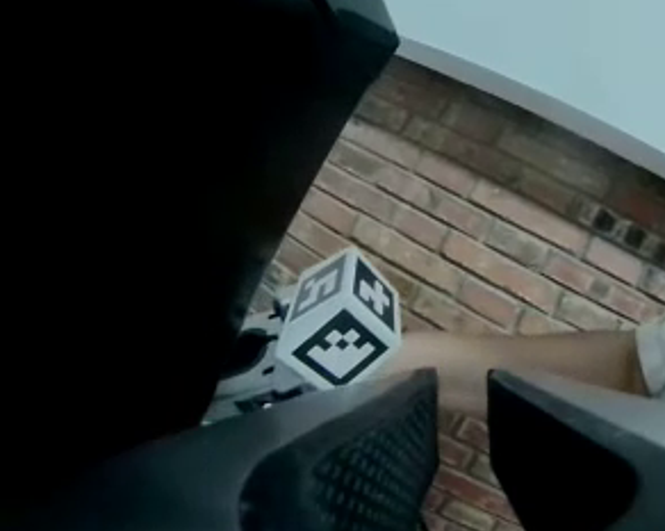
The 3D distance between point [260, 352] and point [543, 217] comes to 50.9 centimetres.
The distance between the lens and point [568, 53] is 38.0 centimetres.
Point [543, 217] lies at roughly 53.2 centimetres from the camera.
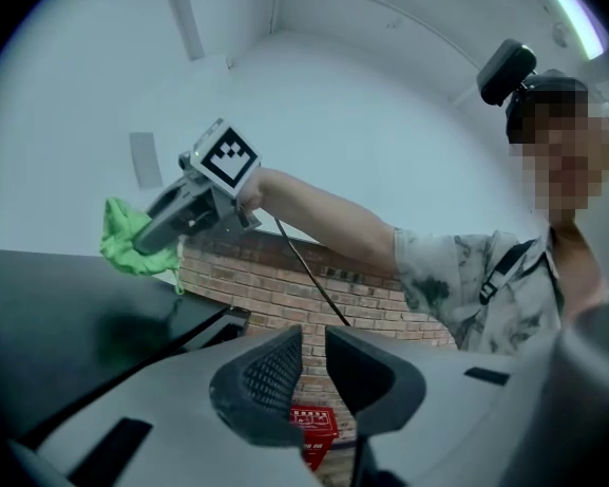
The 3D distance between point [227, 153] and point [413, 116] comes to 126.5 centimetres.
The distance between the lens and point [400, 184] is 69.1 centimetres.
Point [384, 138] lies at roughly 70.6 centimetres from the camera.
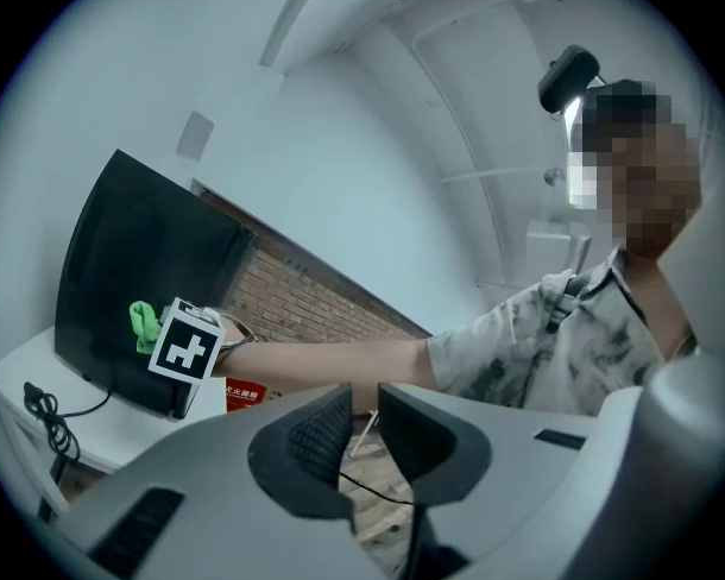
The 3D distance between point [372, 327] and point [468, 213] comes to 221.6 centimetres.
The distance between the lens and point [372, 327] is 183.3 centimetres.
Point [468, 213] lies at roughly 235.0 centimetres from the camera.
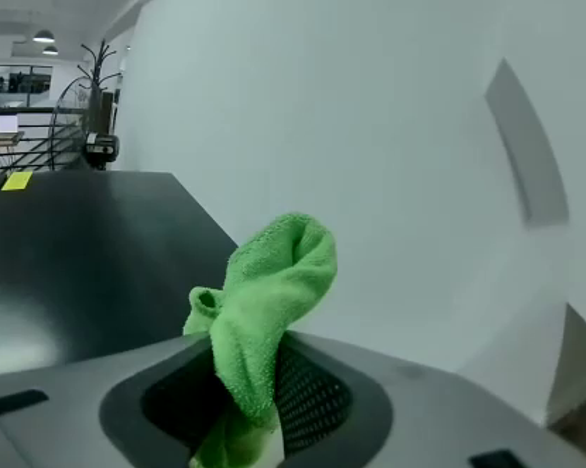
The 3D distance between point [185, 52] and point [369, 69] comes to 84.6 centimetres.
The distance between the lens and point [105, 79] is 107.1 centimetres.
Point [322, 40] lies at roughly 42.7 centimetres from the camera.
